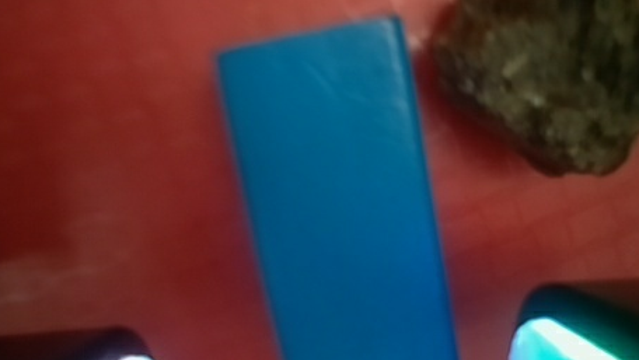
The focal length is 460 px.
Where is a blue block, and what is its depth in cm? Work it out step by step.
Pixel: (320, 102)
Edge pixels: (254, 234), (431, 197)
Size in pixels = √((431 − 254)² + (234 − 197)²) = 181 px
True size ≈ 2.7 cm
Depth = focal length × true size / size in pixels = 460 × 2.7 / 181 = 6.9 cm
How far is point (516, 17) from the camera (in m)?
0.063
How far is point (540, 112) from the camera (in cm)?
6.2
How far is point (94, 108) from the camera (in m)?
0.082
